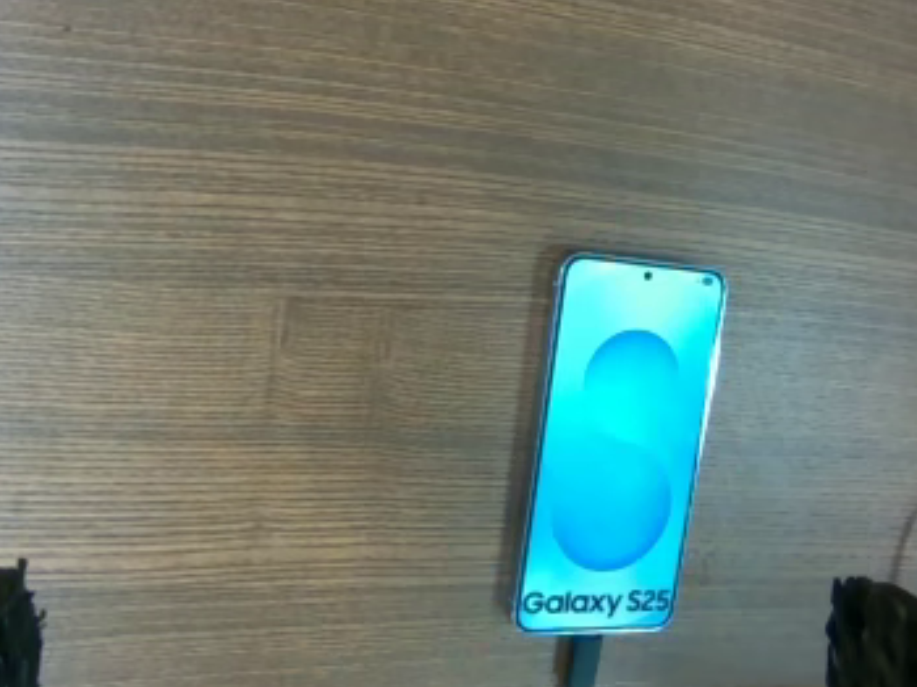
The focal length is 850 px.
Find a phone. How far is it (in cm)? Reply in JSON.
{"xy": [637, 308], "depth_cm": 31.8}
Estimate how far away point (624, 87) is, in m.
0.315
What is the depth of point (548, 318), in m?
0.318
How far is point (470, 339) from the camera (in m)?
0.310
